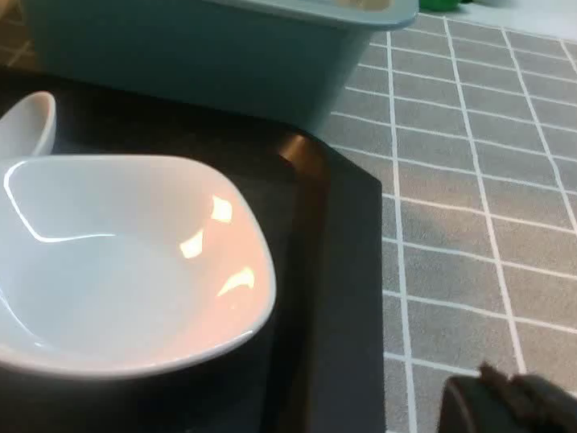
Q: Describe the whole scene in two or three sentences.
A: A glossy white dish sits on a black tray-like surface, with part of another white piece beside it at the left edge. Behind them is a blue-grey plastic container, and to the right is a grey surface with a grid of white lines. A blurry dark shape pokes in at the bottom right corner, and a bit of green shows at the top.
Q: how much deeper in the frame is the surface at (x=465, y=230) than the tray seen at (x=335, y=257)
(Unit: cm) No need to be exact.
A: 10 cm
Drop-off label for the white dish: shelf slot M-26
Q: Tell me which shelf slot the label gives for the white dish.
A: The label gives shelf slot M-26.
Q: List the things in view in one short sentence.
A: There are two white dishes, a black tray-like surface, a blue-grey container, a grey surface with white grid lines, a bit of something green and a blurry dark shape.
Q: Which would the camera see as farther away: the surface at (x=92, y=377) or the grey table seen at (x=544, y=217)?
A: The grey table seen at (x=544, y=217)
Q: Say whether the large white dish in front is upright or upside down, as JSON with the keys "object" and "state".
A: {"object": "large white dish", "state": "upright"}
